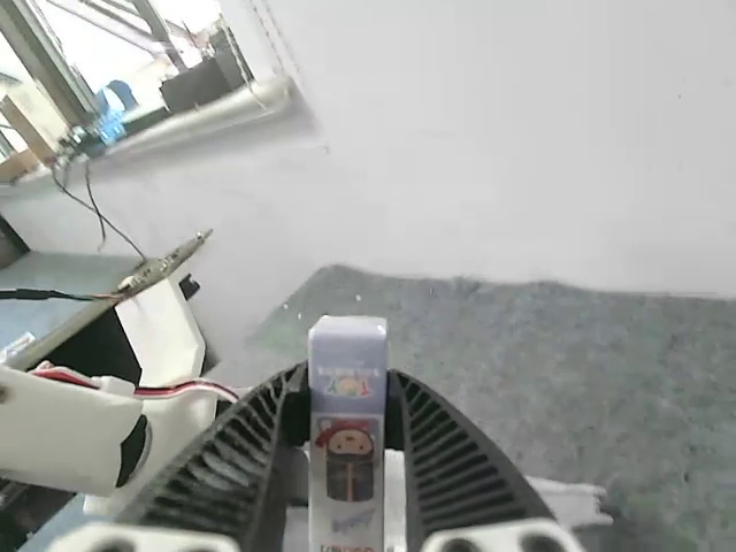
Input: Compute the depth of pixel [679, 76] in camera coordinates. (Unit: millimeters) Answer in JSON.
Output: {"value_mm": 365}
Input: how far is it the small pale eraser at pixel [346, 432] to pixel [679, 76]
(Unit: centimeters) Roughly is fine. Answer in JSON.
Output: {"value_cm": 37}
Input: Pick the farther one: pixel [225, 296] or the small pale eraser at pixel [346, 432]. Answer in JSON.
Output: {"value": "pixel [225, 296]"}
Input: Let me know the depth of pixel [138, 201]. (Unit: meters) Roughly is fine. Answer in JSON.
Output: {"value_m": 1.06}
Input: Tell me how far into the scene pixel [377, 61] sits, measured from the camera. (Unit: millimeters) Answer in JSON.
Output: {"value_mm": 512}
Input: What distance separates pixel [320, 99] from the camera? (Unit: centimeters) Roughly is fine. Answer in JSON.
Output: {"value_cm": 59}
